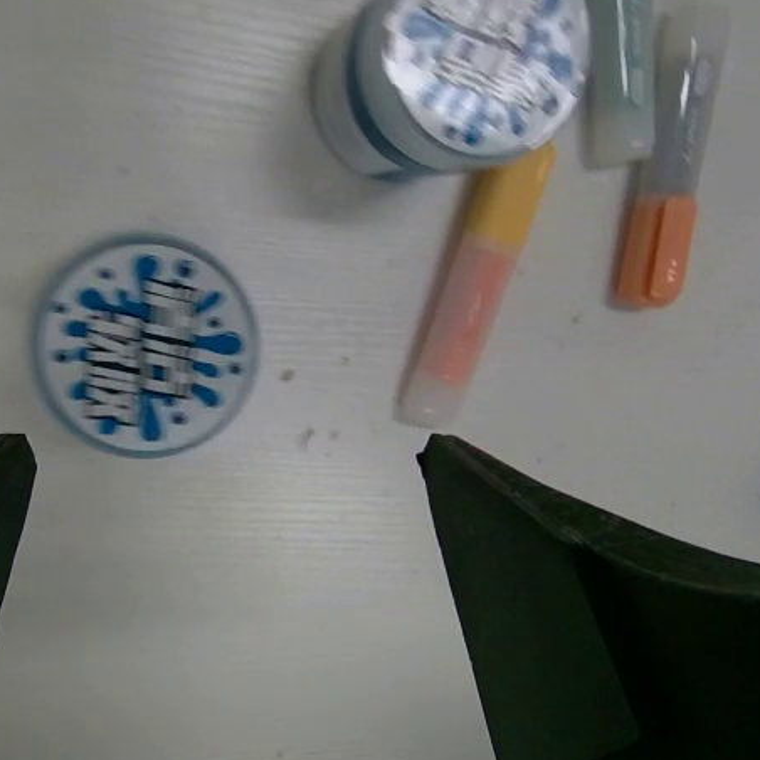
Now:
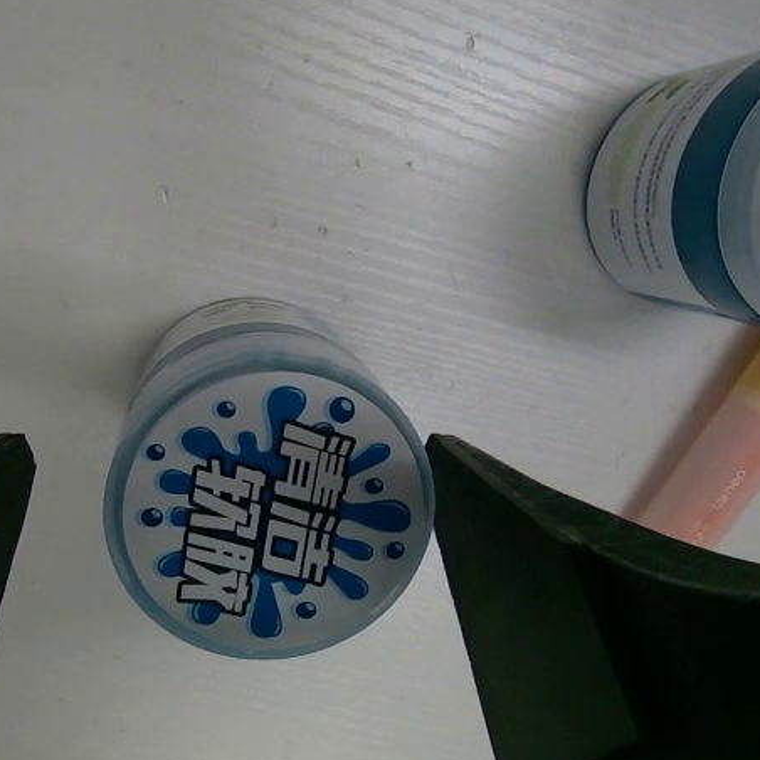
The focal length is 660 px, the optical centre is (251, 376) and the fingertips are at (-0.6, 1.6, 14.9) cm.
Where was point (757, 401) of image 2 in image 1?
[479, 239]
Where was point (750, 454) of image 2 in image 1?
[483, 281]
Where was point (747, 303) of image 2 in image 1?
[430, 167]
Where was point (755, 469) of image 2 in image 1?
[491, 291]
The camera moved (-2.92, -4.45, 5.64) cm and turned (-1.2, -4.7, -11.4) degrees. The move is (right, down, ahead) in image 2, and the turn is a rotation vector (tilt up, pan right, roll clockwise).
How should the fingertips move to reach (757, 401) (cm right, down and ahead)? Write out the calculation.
Match in image 1: (479, 239)
Lens distortion: small
Without the rotation = (479, 239) rotated by (1.2, 4.7, 11.4) degrees = (567, 275)
Shift in x = 567 - 757 = -190 px
Pixels from centre = 567 - 251 = 316 px
Depth = (focal length × move right - pixels from centre × move ahead) / shift = (660 × (-2.92) - 316 × 5.64) / (-190) = (-1927.2 - 1782.24) / (-190) = -3709.44 / (-190) = 19.5 cm
Right of the camera ≈ 15.2 cm
Down from the camera ≈ 0.7 cm
Offset = (right, down, depth) - fingertips = (15.2, 0.7, 19.5) - (-0.6, 1.6, 14.9) = (15.8, -0.9, 4.6) cm
Between the fingers? no
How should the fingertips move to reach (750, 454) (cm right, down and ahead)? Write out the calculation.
Match in image 1: (483, 281)
Lens distortion: small
Without the rotation = (483, 281) rotated by (1.2, 4.7, 11.4) degrees = (563, 318)
Shift in x = 563 - 750 = -187 px
Pixels from centre = 563 - 251 = 312 px
Depth = (focal length × move right - pixels from centre × move ahead) / shift = (660 × (-2.92) - 312 × 5.64) / (-187) = (-1927.2 - 1759.68) / (-187) = -3686.88 / (-187) = 19.7 cm
Right of the camera ≈ 15.1 cm
Down from the camera ≈ 2.4 cm
Offset = (right, down, depth) - fingertips = (15.1, 2.4, 19.7) - (-0.6, 1.6, 14.9) = (15.7, 0.8, 4.8) cm
Between the fingers? no
